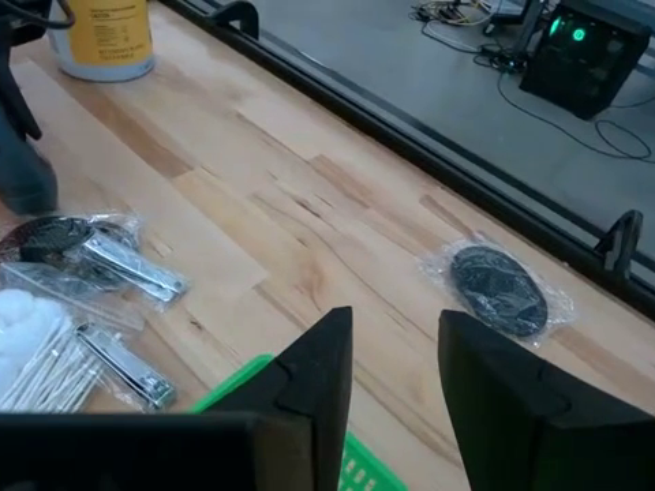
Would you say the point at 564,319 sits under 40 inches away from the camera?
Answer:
yes
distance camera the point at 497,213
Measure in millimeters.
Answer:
458 millimeters
